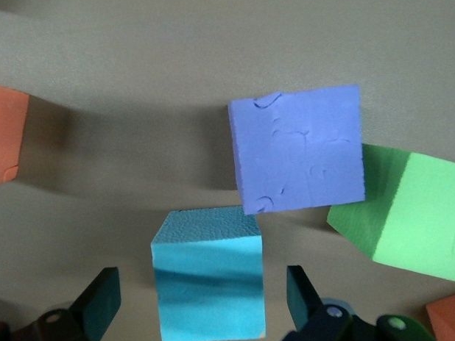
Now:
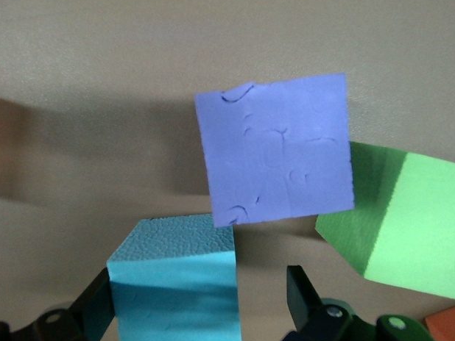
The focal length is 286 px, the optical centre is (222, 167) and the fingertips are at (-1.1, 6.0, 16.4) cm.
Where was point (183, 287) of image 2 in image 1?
[215, 267]
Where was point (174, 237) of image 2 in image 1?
[204, 225]
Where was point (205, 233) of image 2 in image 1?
[232, 222]
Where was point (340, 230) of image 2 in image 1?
[351, 220]
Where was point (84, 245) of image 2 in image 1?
[119, 234]
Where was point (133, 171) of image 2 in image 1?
[164, 167]
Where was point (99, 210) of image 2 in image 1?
[133, 202]
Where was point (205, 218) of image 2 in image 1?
[229, 210]
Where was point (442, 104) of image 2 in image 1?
[443, 111]
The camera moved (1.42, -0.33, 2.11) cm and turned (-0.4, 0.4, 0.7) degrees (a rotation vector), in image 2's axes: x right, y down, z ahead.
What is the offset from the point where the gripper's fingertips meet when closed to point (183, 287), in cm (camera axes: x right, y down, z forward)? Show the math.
Same point in image 1: (215, 267)
Lens distortion: small
With the camera's turn undone = (215, 267) rotated by (0.4, -0.4, -0.7) degrees = (214, 265)
Parallax in x = 214 - 183 = 31 px
Pixels from centre = 214 - 222 = -8 px
Depth = (focal length * move right - pixels from centre * move ahead) / parallax = (286 * 1.42 - (-8) * 2.11) / 31 = (406.12 - (-16.88)) / 31 = 423 / 31 = 13.6 cm
Right of the camera = (x - centre x) * depth / focal length = (183 - 222) * 13.6 / 286 = -1.9 cm
Down from the camera = (y - centre y) * depth / focal length = (287 - 167) * 13.6 / 286 = 5.7 cm
From the fingertips = (right, down, depth) - fingertips = (-1.9, 5.7, 13.6) - (-1.1, 6.0, 16.4) = (-0.8, -0.3, -2.8) cm
Between the fingers? maybe
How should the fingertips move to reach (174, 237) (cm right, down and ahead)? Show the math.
Same point in image 1: (204, 225)
Lens distortion: small
With the camera's turn undone = (204, 225) rotated by (0.4, -0.4, -0.7) degrees = (203, 223)
Parallax in x = 203 - 174 = 29 px
Pixels from centre = 203 - 222 = -19 px
Depth = (focal length * move right - pixels from centre * move ahead) / parallax = (286 * 1.42 - (-19) * 2.11) / 29 = (406.12 - (-40.09)) / 29 = 446.21 / 29 = 15.4 cm
Right of the camera = (x - centre x) * depth / focal length = (174 - 222) * 15.4 / 286 = -2.6 cm
Down from the camera = (y - centre y) * depth / focal length = (237 - 167) * 15.4 / 286 = 3.8 cm
From the fingertips = (right, down, depth) - fingertips = (-2.6, 3.8, 15.4) - (-1.1, 6.0, 16.4) = (-1.5, -2.2, -1.0) cm
Between the fingers? no
